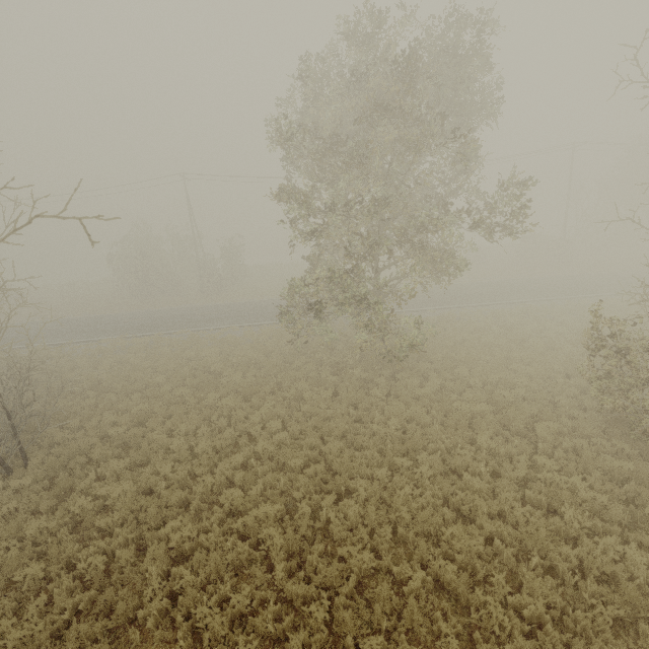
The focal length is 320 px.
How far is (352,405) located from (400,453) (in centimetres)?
319

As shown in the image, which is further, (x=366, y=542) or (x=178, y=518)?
(x=178, y=518)

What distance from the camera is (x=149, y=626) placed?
6.03 m

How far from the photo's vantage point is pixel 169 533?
25.6ft

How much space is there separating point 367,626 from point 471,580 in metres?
2.17

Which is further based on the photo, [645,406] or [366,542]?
[645,406]

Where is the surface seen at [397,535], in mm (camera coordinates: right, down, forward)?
(1706, 4976, 7637)

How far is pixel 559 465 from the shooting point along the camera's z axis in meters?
8.97

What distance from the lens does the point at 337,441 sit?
1041 cm

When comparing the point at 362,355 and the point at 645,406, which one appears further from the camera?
the point at 362,355

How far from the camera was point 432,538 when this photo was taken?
23.2 feet

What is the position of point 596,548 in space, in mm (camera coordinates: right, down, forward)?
(5746, 4718, 6848)

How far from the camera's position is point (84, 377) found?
651 inches

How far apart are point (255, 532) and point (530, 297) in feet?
80.8

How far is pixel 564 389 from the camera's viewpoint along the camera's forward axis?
475 inches

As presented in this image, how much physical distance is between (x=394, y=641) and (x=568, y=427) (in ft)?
27.9

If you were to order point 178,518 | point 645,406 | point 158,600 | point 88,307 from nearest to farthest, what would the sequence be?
point 158,600 < point 178,518 < point 645,406 < point 88,307

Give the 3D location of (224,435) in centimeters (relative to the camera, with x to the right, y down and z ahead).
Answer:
(-336, 374, 1092)

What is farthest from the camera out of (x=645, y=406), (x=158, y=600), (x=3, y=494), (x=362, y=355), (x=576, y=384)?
(x=362, y=355)

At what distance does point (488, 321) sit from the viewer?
64.0ft

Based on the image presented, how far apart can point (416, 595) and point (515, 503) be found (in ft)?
10.8

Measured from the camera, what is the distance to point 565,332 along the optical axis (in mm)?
17562
